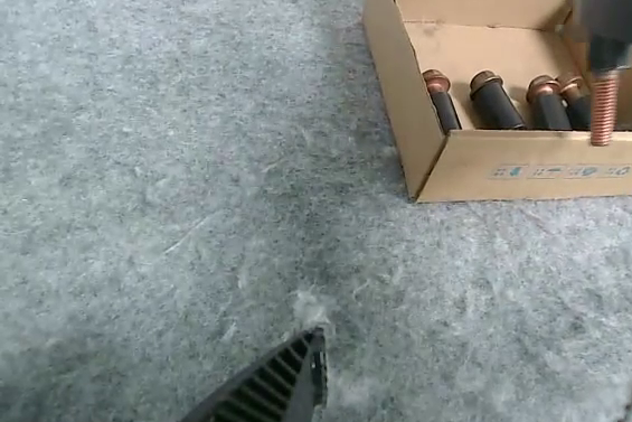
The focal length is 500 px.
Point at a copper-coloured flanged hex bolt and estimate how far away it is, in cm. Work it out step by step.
Pixel: (493, 105)
Edge pixels: (478, 113), (508, 97)
Size in the image = √((508 − 478)² + (113 − 97)²) = 34 px
Real size ≈ 1.9 cm
Distance from the camera = focal length × real size ÷ size in the image = 500 × 1.9 ÷ 34 = 27.9 cm
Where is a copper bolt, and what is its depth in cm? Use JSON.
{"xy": [605, 83], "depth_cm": 21.8}
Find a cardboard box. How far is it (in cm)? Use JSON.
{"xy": [461, 33], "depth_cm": 35.3}
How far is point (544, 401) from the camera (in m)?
0.227
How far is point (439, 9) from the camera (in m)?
0.343
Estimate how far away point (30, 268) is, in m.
0.214
